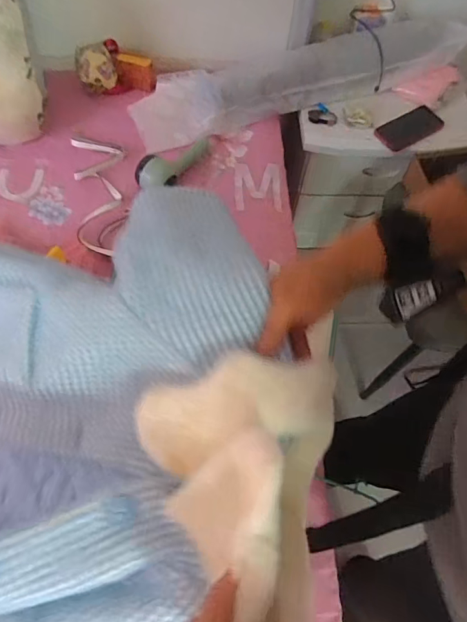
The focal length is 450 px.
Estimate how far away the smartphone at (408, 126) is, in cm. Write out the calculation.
Edge pixels: (381, 143), (437, 115)
Real size across the line of sight ~ 15.0 cm
Size in pixels = sqrt((437 - 381)**2 + (143 - 115)**2) = 63 px
Distance = focal length * real size / size in pixels = 450 * 15.0 / 63 = 107.1 cm
